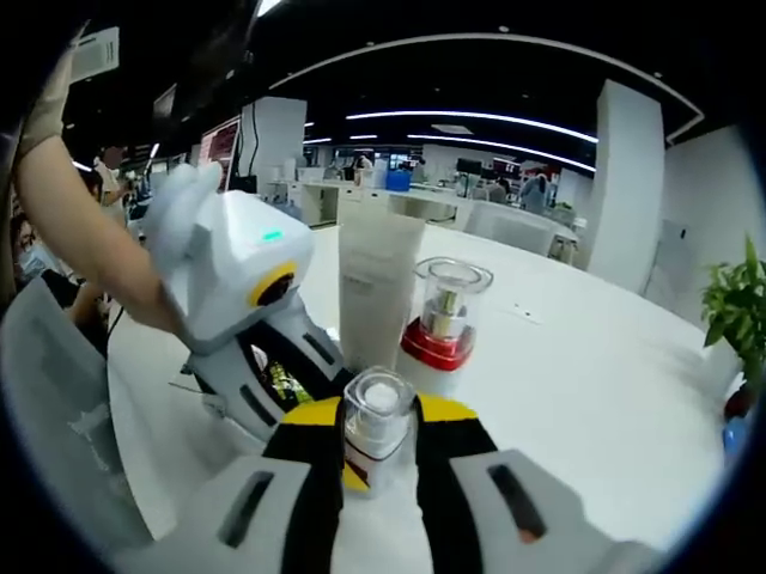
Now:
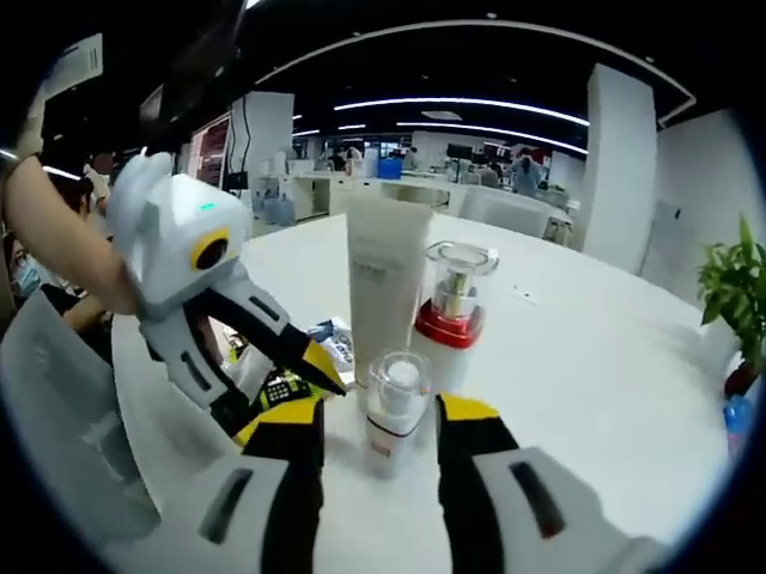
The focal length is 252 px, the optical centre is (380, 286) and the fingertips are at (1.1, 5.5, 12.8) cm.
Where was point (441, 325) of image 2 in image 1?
[428, 346]
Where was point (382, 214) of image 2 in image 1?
[375, 228]
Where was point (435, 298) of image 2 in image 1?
[423, 316]
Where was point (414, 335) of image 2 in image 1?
[400, 353]
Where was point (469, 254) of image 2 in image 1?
[462, 271]
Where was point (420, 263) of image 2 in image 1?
[410, 280]
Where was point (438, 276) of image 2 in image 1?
[427, 294]
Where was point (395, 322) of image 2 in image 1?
[382, 339]
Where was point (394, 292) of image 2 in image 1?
[383, 307]
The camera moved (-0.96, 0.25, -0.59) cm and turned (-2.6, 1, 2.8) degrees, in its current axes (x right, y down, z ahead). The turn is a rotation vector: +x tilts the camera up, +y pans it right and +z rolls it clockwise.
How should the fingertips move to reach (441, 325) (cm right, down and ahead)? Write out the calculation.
In image 1: (428, 346)
Lens distortion: small
Corrected for the turn = (428, 346) rotated by (2.6, -1, -2.8) degrees = (426, 332)
Disparity in x = 426 - 441 = -15 px
Pixels from centre = 426 - 380 = 46 px
Depth = (focal length * move right - pixels from centre * move ahead) / disparity = (252 * (-0.96) - 46 * (-0.59)) / (-15) = (-241.92 - (-27.14)) / (-15) = -214.78 / (-15) = 14.3 cm
Right of the camera = (x - centre x) * depth / focal length = (441 - 380) * 14.3 / 252 = 3.5 cm
Down from the camera = (y - centre y) * depth / focal length = (325 - 286) * 14.3 / 252 = 2.2 cm
Offset = (right, down, depth) - fingertips = (3.5, 2.2, 14.3) - (1.1, 5.5, 12.8) = (2.4, -3.3, 1.5) cm
Would closing now pinch that exact spot? no
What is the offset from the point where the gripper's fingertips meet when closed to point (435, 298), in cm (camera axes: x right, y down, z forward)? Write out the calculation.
In image 1: (423, 316)
Lens distortion: small
Corrected for the turn = (423, 316) rotated by (2.6, -1, -2.8) degrees = (419, 302)
Disparity in x = 419 - 435 = -16 px
Pixels from centre = 419 - 380 = 39 px
Depth = (focal length * move right - pixels from centre * move ahead) / disparity = (252 * (-0.96) - 39 * (-0.59)) / (-16) = (-241.92 - (-23.01)) / (-16) = -218.91 / (-16) = 13.7 cm
Right of the camera = (x - centre x) * depth / focal length = (435 - 380) * 13.7 / 252 = 3.0 cm
Down from the camera = (y - centre y) * depth / focal length = (298 - 286) * 13.7 / 252 = 0.7 cm
Offset = (right, down, depth) - fingertips = (3.0, 0.7, 13.7) - (1.1, 5.5, 12.8) = (1.9, -4.8, 0.9) cm
Would closing now pinch that exact spot? no
